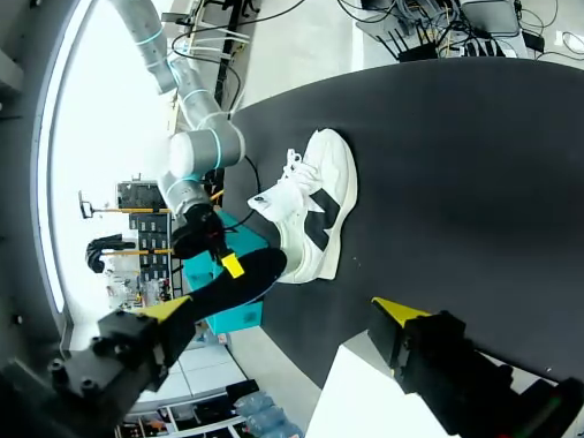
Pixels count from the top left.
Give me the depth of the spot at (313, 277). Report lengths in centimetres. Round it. 44
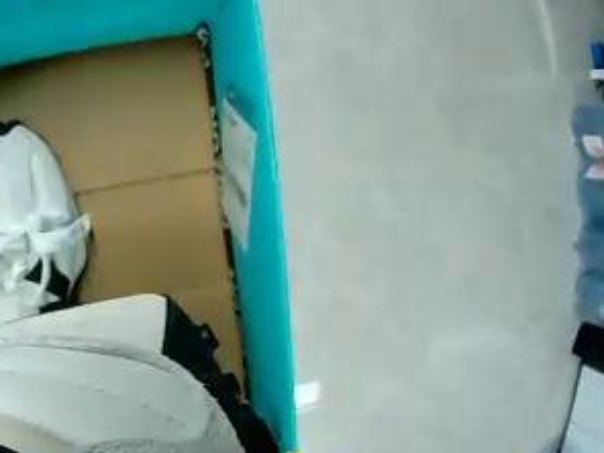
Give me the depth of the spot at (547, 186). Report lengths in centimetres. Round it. 180
